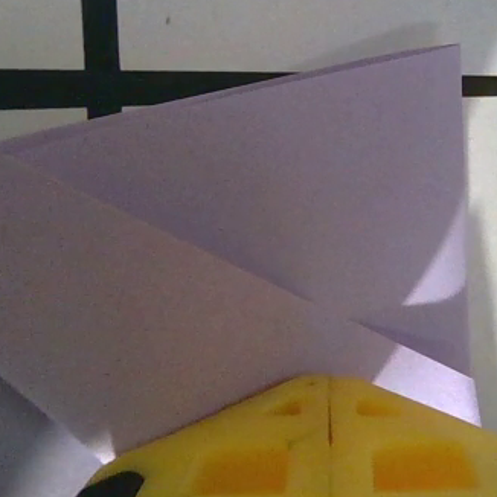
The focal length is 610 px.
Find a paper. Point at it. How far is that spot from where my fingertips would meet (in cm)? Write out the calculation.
Where the fingertips would meet: pixel (321, 407), depth ≈ 9.4 cm
Paper: pixel (127, 330), depth ≈ 7.0 cm
Forward = object depth - fingertip depth = 7.0 - 9.4 = -2.4 cm
Right of the fingertips ≈ -2.3 cm
Down from the fingertips ≈ -1.8 cm
Distance = √(forward² + right² + down²) = √((-2.4)² + (-2.3)² + (-1.8)²) = 3.8 cm
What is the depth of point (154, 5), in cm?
6.9
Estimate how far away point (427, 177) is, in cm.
10.4
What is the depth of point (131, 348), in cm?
7.1
